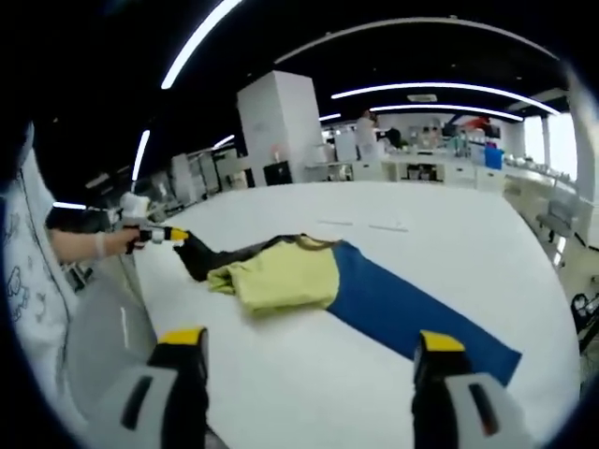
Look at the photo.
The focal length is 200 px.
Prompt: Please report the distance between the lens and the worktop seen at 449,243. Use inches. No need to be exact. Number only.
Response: 15

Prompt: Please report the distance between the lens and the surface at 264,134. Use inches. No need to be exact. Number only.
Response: 117

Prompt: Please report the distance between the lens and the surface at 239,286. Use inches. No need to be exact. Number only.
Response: 13

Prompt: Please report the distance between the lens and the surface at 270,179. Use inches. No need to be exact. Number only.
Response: 116

